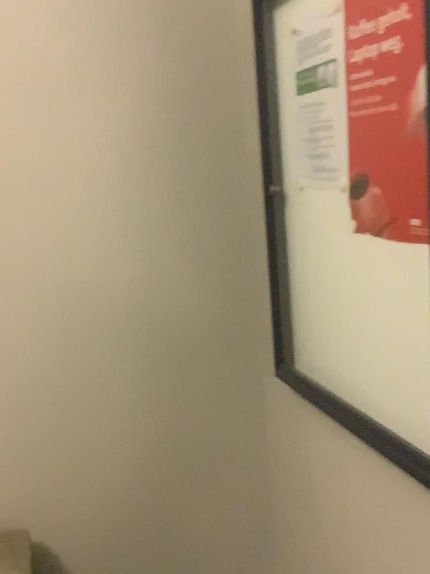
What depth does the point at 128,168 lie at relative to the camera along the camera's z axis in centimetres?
247

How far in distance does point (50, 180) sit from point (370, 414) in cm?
119

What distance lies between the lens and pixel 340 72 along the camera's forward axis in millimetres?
1822

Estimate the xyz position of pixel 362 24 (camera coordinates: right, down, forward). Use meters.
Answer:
(0.32, -0.56, 1.69)

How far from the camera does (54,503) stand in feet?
8.38

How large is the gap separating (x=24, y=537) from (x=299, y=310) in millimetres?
1127

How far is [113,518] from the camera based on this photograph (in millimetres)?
2611

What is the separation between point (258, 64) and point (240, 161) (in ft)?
1.24

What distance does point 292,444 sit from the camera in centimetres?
250

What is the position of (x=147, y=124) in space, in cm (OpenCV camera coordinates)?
(-21, -51, 247)

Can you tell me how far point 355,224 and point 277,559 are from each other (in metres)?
1.43

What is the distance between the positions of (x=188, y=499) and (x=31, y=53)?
151cm

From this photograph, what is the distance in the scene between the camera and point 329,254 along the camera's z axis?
202 cm

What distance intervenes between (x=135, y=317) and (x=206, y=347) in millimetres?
256

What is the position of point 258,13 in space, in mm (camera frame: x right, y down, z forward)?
(122, -769, 2219)

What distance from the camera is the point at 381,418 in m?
1.84

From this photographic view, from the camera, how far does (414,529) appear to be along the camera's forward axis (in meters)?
1.72

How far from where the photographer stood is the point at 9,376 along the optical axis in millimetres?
2464
